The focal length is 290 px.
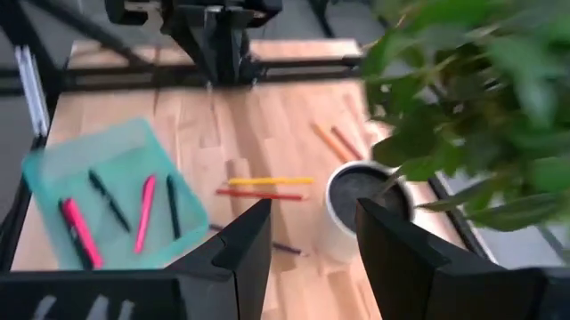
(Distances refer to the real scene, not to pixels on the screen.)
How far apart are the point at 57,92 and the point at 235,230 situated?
725 mm

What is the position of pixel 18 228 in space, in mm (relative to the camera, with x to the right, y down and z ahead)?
(-418, 104, 439)

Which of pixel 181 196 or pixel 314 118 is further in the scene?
pixel 314 118

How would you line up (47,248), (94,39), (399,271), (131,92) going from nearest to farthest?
(399,271)
(47,248)
(94,39)
(131,92)

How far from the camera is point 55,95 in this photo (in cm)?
59.9

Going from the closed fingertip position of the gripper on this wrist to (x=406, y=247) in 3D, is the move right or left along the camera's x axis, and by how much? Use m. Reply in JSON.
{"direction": "right", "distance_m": 0.017}

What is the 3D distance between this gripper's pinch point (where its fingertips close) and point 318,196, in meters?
0.451

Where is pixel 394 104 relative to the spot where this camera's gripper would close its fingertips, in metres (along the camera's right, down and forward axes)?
(0.058, -0.055, 0.079)

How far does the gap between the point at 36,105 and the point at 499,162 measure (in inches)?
28.25

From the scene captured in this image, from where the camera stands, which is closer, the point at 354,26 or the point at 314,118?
the point at 314,118

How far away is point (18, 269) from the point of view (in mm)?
406

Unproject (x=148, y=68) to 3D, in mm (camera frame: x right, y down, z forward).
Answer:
(-305, -197, 616)

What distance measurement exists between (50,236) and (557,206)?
58.7 cm

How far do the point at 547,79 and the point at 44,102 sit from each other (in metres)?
0.736

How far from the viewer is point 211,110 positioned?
0.647m

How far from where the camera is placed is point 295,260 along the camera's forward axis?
0.474 m

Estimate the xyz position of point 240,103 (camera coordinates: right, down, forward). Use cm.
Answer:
(-11.5, -13.3, 67.4)

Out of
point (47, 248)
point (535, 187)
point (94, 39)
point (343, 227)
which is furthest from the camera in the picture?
point (94, 39)

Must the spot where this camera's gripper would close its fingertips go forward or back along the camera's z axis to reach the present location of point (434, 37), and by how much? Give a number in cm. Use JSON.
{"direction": "forward", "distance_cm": 3.0}

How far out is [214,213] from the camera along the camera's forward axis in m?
0.502

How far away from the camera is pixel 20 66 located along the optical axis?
0.522 m

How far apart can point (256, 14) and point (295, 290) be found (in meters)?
0.393

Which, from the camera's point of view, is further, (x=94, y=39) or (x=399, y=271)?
(x=94, y=39)

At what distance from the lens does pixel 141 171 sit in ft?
1.728

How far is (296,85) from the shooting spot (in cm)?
74.1

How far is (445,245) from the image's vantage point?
6.9 centimetres

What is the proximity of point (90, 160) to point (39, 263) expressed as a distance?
0.586 feet
